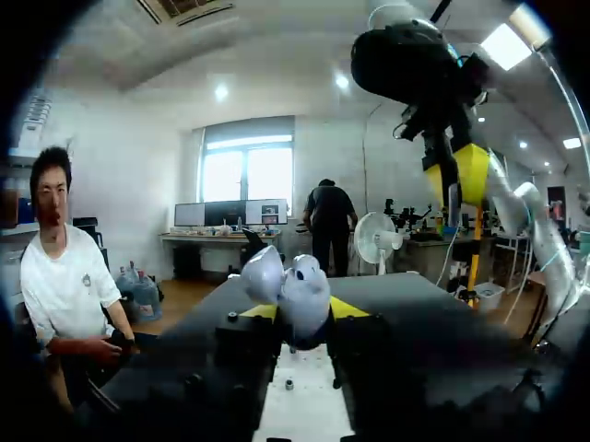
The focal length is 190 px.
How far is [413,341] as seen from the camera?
254 millimetres

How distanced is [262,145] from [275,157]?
0.998ft

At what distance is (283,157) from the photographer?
9.580 feet

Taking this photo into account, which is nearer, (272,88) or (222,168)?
(272,88)

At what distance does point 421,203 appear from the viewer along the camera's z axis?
2.68 metres

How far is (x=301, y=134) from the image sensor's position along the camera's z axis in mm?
2803

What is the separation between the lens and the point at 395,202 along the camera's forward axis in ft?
8.98

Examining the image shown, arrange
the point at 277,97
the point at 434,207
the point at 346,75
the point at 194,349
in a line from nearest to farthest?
the point at 194,349 → the point at 346,75 → the point at 277,97 → the point at 434,207

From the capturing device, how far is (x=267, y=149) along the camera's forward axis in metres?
2.92

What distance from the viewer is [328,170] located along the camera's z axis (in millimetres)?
2817

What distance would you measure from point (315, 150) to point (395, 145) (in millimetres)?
1310

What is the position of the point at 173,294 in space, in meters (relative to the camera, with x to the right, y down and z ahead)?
(-1.649, 0.877, 1.948)

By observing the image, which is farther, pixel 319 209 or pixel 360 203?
pixel 360 203

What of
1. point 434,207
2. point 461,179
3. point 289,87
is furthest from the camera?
point 434,207

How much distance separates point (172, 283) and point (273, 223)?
178.5cm

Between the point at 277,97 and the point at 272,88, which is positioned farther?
the point at 277,97

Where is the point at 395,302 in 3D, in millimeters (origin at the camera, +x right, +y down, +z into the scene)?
(227, 193, 418)

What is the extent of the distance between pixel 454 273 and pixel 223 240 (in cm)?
240.8

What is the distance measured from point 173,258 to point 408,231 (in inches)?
126.32

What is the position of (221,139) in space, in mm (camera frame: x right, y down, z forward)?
(-1402, -1469, 2880)

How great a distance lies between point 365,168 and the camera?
2760 mm

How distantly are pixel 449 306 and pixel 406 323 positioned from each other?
0.490 ft

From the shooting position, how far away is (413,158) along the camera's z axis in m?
2.65
